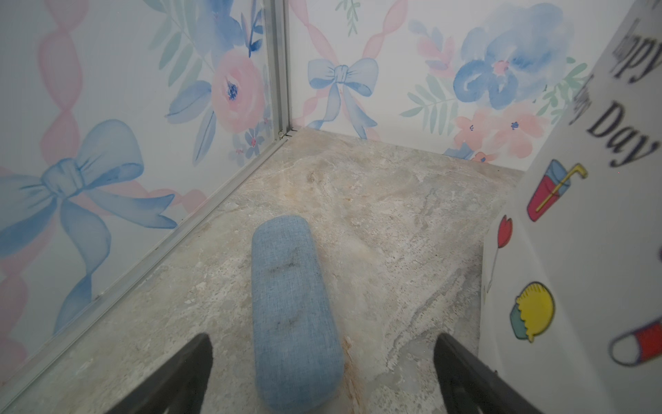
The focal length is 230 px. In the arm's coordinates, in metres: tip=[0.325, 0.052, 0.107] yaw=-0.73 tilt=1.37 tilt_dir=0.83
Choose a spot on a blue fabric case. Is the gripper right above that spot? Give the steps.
Blue fabric case: pixel (293, 314)
Where the gripper would land: (320, 397)
Gap right in the image ≈ -0.020 m
Gap up in the image ≈ 0.043 m
Image right, in the arm's axes = (cos(yaw), sin(yaw)) = (cos(-0.73), sin(-0.73)) = (0.745, -0.667)
Image up, in the arm's axes = (-sin(yaw), cos(yaw)) = (0.667, 0.745)
Move = gap right * image right + gap up * image up = -0.020 * (0.745, -0.667) + 0.043 * (0.667, 0.745) = (0.014, 0.045) m
Goal = tip + move = (0.325, 0.052) + (0.014, 0.045) = (0.339, 0.097) m
Distance to move = sqrt(0.014^2 + 0.045^2) = 0.047 m
Lined up (within 0.02 m)? 0.047 >= 0.02, so no
